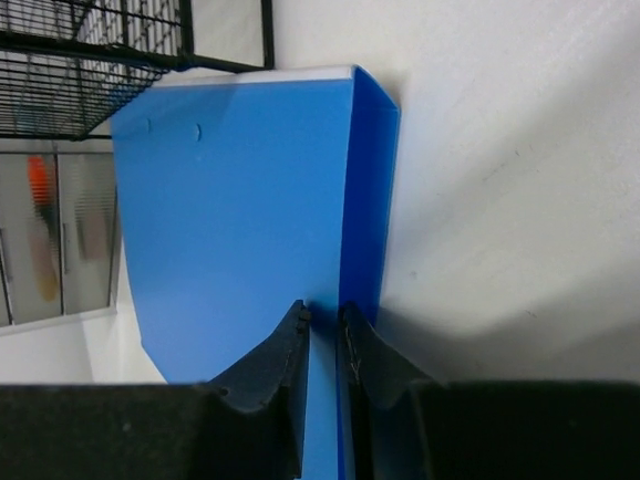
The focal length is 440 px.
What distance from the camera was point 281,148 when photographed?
0.145m

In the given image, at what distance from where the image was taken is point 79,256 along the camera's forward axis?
0.471 meters

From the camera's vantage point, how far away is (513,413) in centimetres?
3.2

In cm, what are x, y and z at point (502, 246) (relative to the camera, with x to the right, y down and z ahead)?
(4.3, 0.1, 10.3)

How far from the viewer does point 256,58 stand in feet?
0.630

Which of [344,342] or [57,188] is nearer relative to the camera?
[344,342]

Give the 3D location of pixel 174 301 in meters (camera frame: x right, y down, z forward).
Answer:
(-0.092, 0.039, 0.276)

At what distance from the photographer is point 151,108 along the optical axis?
262 millimetres

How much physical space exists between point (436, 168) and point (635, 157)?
47 mm

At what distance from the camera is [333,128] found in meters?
0.121

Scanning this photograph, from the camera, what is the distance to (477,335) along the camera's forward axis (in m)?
0.110

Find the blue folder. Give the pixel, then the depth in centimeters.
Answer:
[246,195], 17.1 centimeters

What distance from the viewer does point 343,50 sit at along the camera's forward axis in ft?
0.473

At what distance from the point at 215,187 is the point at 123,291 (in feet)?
1.231

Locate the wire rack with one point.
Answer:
[69, 51]

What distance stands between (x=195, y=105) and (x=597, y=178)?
6.81 inches

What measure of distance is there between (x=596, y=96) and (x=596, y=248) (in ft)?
0.097

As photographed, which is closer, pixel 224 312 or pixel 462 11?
pixel 462 11

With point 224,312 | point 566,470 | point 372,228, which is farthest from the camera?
point 224,312
